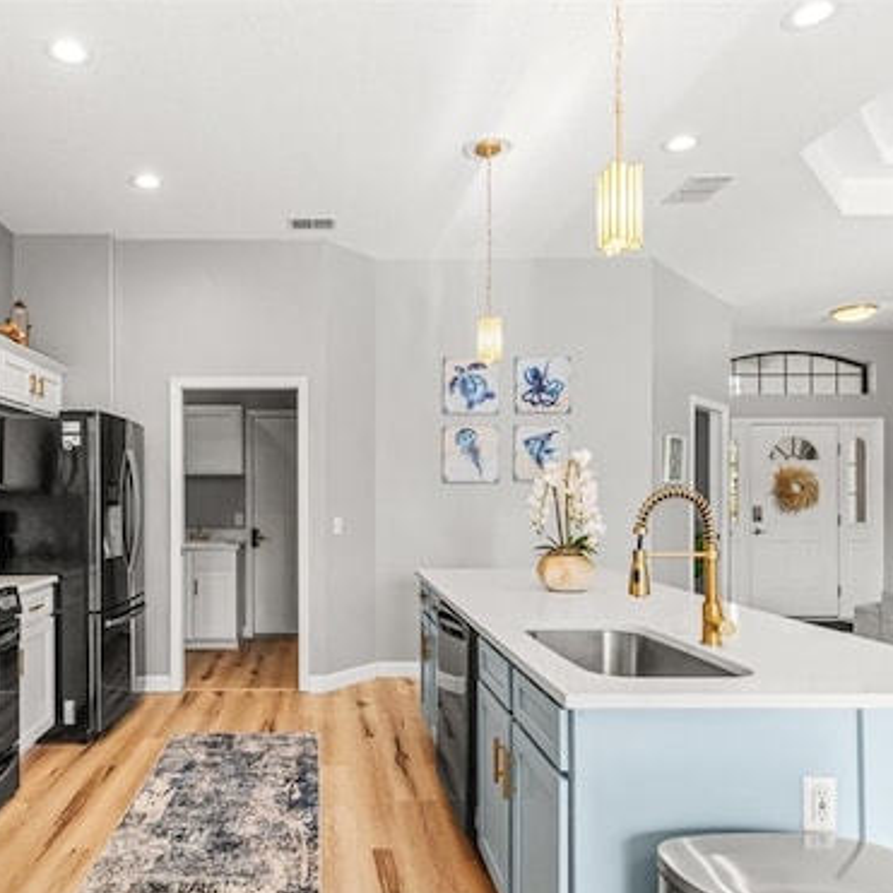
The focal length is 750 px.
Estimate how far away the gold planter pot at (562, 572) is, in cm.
310.7
